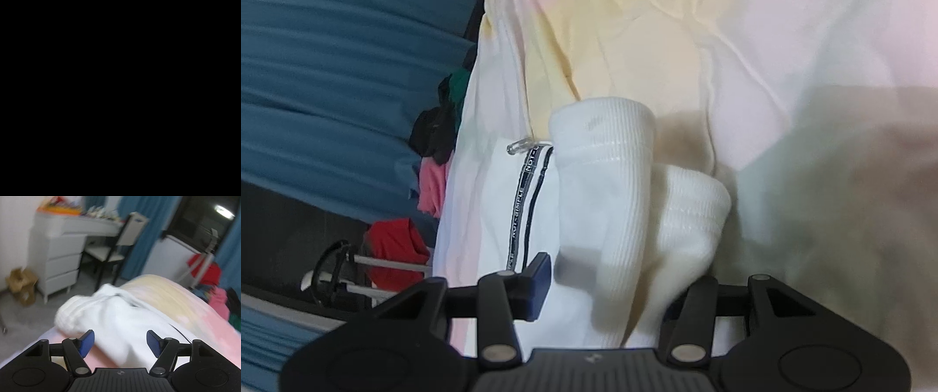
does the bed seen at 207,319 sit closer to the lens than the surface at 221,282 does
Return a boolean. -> true
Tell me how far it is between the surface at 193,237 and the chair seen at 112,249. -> 123 cm
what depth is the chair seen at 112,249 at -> 127 cm
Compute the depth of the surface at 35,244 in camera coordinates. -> 92 cm
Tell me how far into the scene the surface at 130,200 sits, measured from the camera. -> 165 cm
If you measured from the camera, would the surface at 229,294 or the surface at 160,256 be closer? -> the surface at 229,294
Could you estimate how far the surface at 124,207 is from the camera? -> 174 cm
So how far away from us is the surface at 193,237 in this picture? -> 157 cm
